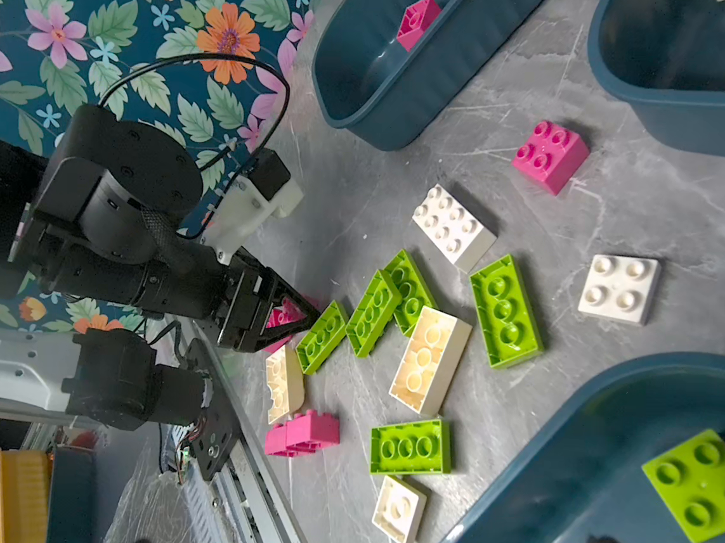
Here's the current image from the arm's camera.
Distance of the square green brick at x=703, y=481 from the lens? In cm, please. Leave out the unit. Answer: 17.1
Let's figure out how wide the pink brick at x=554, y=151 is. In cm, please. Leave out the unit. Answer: 3.5
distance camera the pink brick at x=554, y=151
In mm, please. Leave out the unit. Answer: 263
